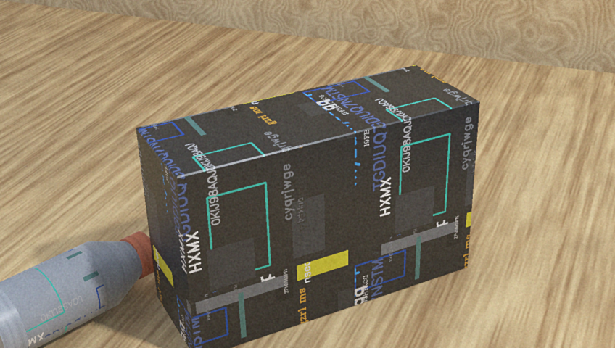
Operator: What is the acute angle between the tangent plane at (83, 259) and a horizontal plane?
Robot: Around 18 degrees
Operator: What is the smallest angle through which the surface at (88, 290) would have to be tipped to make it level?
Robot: Around 68 degrees
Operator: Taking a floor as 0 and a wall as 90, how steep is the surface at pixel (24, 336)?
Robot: Around 88 degrees
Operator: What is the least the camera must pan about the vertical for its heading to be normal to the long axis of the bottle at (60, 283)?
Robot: Around 45 degrees
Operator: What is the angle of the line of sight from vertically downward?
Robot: Around 62 degrees
